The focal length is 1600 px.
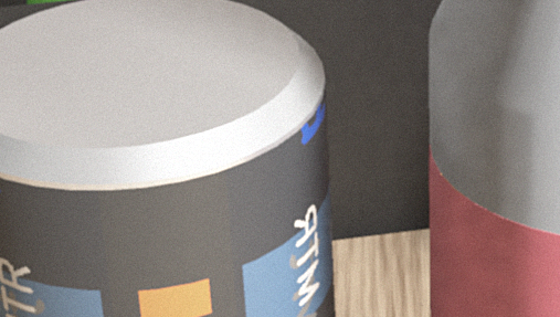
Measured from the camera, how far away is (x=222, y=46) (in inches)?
10.72

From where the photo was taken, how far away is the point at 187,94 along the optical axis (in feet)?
0.845

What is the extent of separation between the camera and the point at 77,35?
27.9 cm

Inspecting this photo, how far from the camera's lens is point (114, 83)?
0.263m

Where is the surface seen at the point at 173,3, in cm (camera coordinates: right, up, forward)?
(-1.9, 2.8, 28.9)

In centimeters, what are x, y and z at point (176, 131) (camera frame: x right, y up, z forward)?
(-1.6, 0.4, 24.7)

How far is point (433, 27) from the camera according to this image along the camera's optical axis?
0.815 ft

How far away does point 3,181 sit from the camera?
247 mm

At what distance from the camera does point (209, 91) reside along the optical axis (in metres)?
0.258

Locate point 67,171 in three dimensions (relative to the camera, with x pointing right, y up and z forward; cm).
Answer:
(-3.2, -0.2, 24.3)

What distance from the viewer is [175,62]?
268mm

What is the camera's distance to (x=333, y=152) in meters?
0.430
